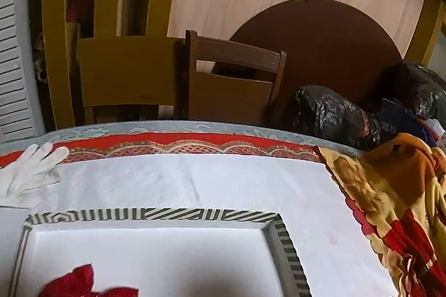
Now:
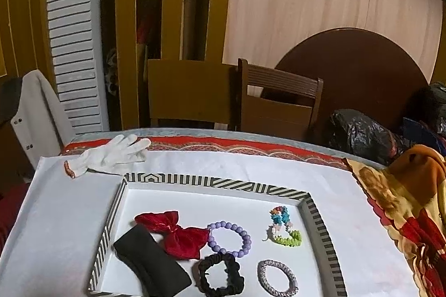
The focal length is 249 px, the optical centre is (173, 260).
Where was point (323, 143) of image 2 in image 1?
[287, 126]
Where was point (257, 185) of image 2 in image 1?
[207, 211]
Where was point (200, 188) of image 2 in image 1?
[127, 222]
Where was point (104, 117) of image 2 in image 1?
[35, 110]
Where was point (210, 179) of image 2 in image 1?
[140, 210]
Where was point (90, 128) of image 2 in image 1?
[20, 124]
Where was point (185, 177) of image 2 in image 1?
[105, 211]
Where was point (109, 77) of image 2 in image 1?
[39, 64]
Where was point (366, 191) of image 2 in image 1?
[344, 189]
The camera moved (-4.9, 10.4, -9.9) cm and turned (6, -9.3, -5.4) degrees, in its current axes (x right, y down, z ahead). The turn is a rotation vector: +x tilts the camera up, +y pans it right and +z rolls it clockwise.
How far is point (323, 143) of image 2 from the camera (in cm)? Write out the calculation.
Same point in image 1: (287, 126)
Lens distortion: too large to triangulate
Estimated depth ≈ 80.7 cm
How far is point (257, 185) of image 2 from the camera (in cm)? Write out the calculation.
Same point in image 1: (207, 211)
Lens distortion: too large to triangulate
Estimated depth ≈ 39.2 cm
